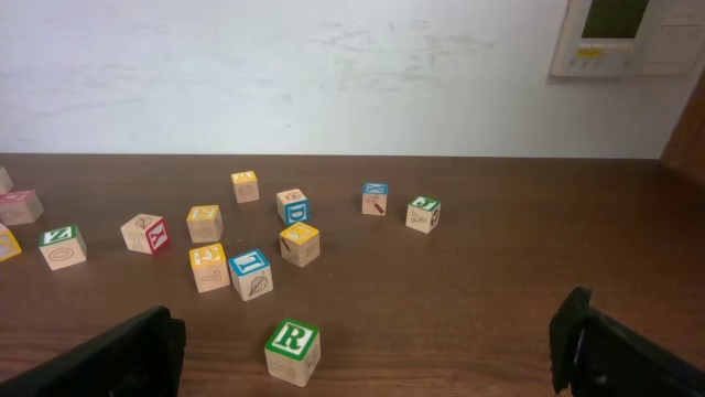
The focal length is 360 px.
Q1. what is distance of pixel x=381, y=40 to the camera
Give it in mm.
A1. 534 millimetres or so.

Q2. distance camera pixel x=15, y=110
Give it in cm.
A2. The camera is 58.1 centimetres from pixel x=15, y=110.

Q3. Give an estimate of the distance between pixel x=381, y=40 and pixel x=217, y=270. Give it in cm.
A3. Best guess: 40.2 centimetres.

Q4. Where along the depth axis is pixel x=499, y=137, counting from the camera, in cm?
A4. I'd estimate 61.4 centimetres.

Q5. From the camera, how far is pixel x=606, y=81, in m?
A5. Roughly 0.567 metres.

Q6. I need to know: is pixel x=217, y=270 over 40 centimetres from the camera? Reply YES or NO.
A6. NO

